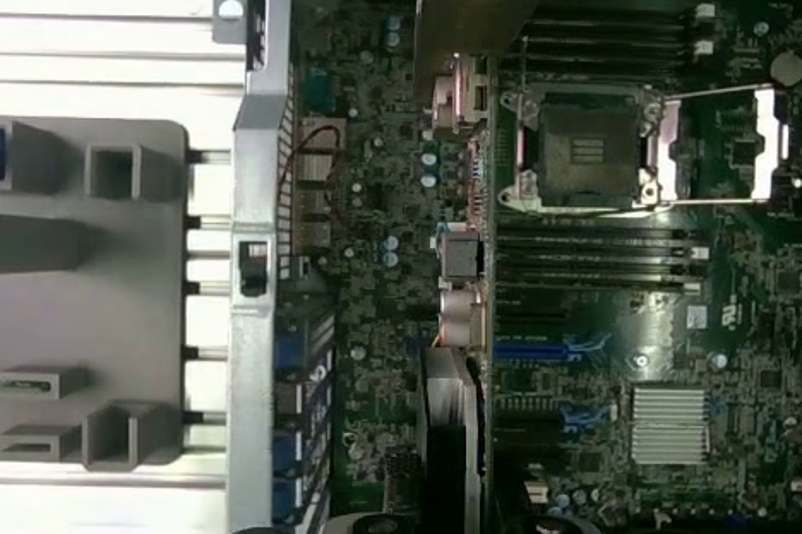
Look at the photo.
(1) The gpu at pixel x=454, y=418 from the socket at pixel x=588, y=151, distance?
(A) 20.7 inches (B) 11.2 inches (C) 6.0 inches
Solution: B
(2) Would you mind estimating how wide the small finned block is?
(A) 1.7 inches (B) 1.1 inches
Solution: A
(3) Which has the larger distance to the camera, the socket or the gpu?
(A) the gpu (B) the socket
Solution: B
